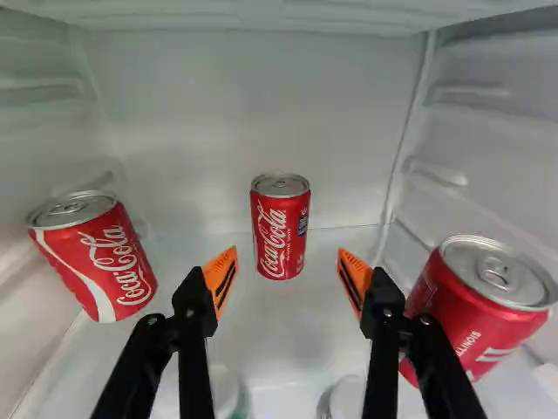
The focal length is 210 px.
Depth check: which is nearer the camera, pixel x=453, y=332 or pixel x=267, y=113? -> pixel x=453, y=332
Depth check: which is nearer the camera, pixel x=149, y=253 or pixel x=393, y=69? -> pixel x=393, y=69
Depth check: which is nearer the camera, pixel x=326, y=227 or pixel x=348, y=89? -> pixel x=348, y=89
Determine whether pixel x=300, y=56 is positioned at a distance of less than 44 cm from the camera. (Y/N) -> Y
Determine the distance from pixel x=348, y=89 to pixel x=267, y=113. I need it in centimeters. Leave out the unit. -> 9.8
